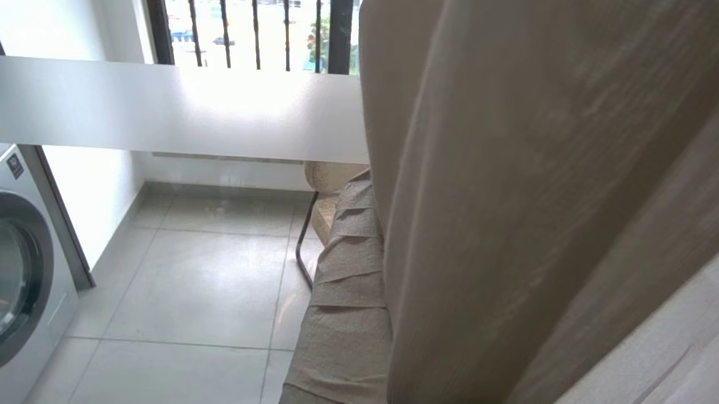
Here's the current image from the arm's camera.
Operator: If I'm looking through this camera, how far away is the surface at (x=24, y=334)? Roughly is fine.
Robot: Roughly 49 inches.
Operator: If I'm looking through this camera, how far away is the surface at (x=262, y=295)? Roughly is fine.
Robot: Roughly 67 inches.
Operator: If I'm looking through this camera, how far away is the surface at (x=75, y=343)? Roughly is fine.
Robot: Roughly 58 inches.
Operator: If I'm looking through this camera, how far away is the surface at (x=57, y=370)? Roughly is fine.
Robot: Roughly 55 inches.
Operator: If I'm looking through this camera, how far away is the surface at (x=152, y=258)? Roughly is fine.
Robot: Roughly 70 inches.
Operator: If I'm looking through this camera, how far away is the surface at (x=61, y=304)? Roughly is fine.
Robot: Roughly 57 inches.
